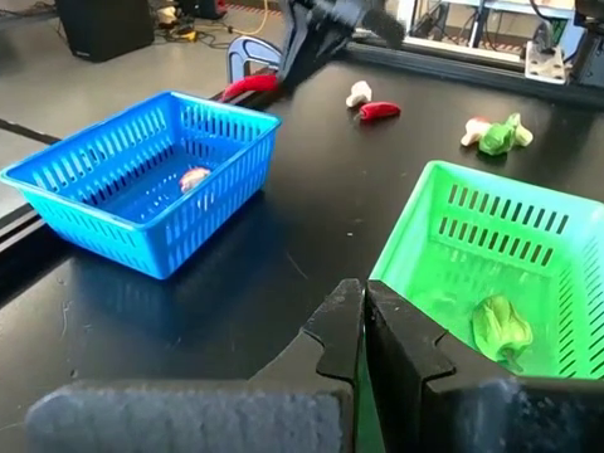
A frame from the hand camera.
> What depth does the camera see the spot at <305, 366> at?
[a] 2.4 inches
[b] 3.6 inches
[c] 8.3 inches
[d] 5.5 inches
[a]
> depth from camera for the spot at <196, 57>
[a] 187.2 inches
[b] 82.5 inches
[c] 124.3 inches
[c]
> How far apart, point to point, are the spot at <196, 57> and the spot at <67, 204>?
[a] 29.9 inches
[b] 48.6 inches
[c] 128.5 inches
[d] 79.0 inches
[c]
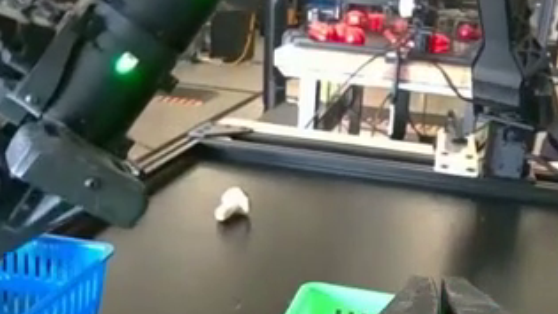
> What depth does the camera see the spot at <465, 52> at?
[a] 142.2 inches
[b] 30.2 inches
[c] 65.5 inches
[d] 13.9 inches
[c]
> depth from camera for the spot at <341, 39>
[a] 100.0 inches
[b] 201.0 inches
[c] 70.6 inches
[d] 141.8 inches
[c]
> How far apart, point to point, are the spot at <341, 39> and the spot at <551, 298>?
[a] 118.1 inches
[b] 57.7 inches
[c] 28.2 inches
[b]
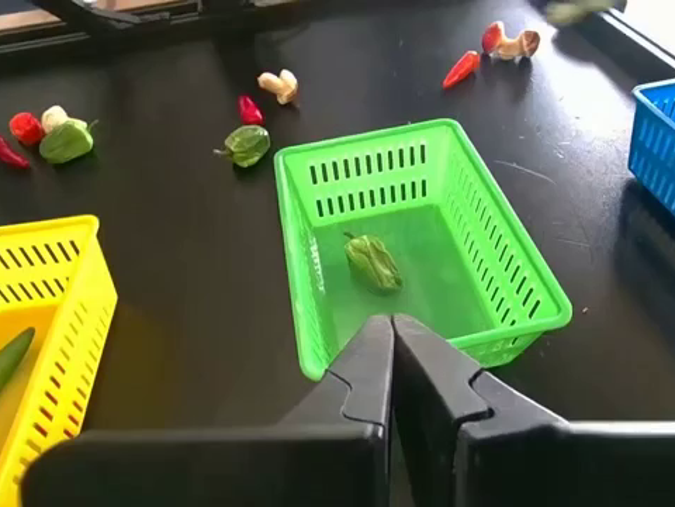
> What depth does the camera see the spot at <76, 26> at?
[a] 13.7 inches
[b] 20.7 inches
[b]
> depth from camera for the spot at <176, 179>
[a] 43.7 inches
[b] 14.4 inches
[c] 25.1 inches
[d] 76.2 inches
[b]
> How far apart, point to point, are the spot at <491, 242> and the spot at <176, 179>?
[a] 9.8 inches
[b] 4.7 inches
[a]
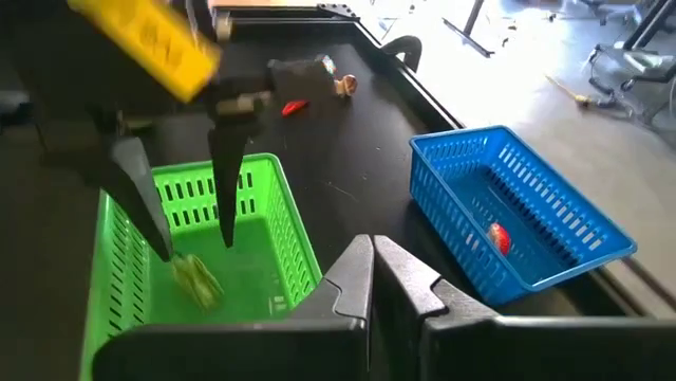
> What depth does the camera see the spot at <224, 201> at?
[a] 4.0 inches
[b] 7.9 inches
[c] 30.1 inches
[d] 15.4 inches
[b]
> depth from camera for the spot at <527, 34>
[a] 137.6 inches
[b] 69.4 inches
[a]
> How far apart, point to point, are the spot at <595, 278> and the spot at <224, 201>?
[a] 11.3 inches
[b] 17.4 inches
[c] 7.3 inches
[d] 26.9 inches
[a]
